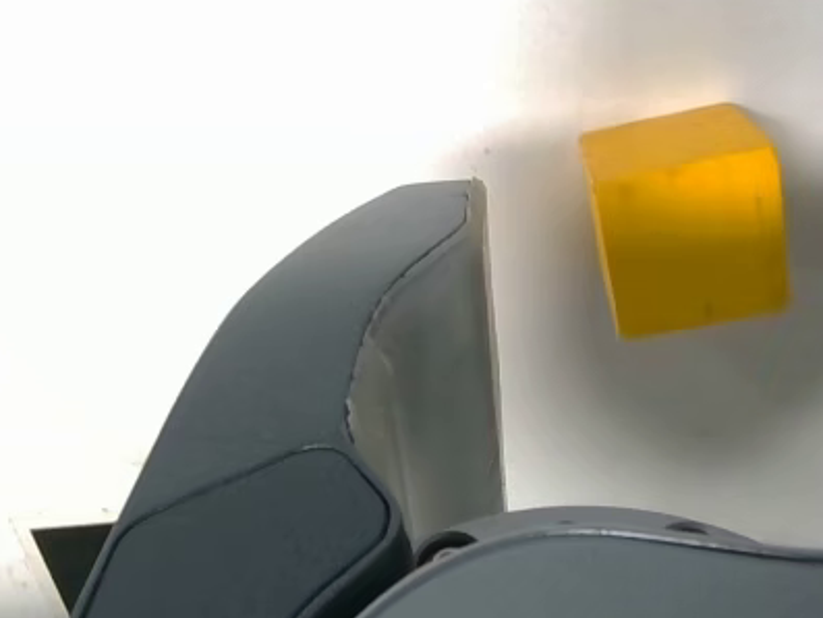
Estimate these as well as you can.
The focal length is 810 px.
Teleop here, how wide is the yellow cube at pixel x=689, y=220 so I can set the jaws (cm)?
Looks like 4.1 cm.

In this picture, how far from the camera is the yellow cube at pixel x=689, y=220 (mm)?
Approximately 178 mm.

